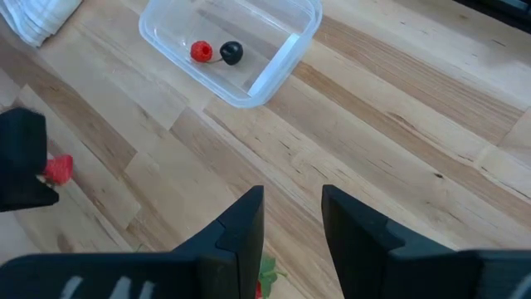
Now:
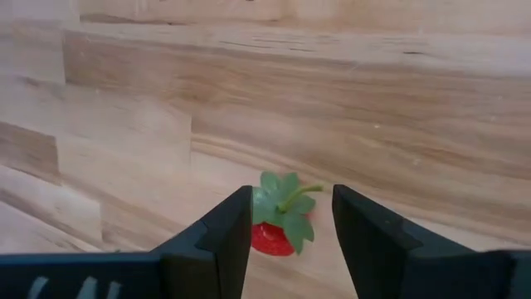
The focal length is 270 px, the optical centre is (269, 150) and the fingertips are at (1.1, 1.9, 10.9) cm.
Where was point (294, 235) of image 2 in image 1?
[264, 290]
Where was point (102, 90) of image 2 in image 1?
[190, 150]
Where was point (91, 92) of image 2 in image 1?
[183, 146]
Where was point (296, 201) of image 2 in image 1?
[271, 275]
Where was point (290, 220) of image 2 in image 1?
[264, 282]
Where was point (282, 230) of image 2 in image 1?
[259, 286]
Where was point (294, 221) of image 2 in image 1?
[265, 283]
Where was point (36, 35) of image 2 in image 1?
[168, 94]
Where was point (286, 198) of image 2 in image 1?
[267, 272]
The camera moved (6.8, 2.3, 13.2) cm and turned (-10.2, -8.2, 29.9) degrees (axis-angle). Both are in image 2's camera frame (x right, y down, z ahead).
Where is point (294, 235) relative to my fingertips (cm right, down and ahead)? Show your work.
In image 1: (264, 290)
Lens distortion: small
Corrected for the turn = (264, 290) rotated by (10.2, 8.2, -29.9) degrees = (356, 213)
Shift in x = 356 - 294 = 62 px
Pixels from centre = 356 - 269 = 87 px
Depth = (focal length × move right - pixels from centre × move ahead) / shift = (270 × 6.8 - 87 × 13.2) / 62 = (1836 - 1148.4) / 62 = 687.6 / 62 = 11.1 cm
Right of the camera = (x - centre x) × depth / focal length = (294 - 269) × 11.1 / 270 = 1.0 cm
Down from the camera = (y - centre y) × depth / focal length = (235 - 150) × 11.1 / 270 = 3.5 cm
From the fingertips = (right, down, depth) - fingertips = (1.0, 3.5, 11.1) - (1.1, 1.9, 10.9) = (-0.1, 1.6, 0.2) cm
Would the fingertips close on that exact spot? maybe
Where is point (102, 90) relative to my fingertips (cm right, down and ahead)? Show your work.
In image 1: (190, 150)
Lens distortion: small
Corrected for the turn = (190, 150) rotated by (10.2, 8.2, -29.9) degrees = (227, 133)
Shift in x = 227 - 102 = 125 px
Pixels from centre = 227 - 269 = -42 px
Depth = (focal length × move right - pixels from centre × move ahead) / shift = (270 × 6.8 - (-42) × 13.2) / 125 = (1836 - (-554.4)) / 125 = 2390.4 / 125 = 19.1 cm
Right of the camera ≈ -12.0 cm
Down from the camera ≈ -4.3 cm
From the fingertips = (right, down, depth) - fingertips = (-12.0, -4.3, 19.1) - (1.1, 1.9, 10.9) = (-13.1, -6.2, 8.2) cm
Would the fingertips close on that exact spot? no
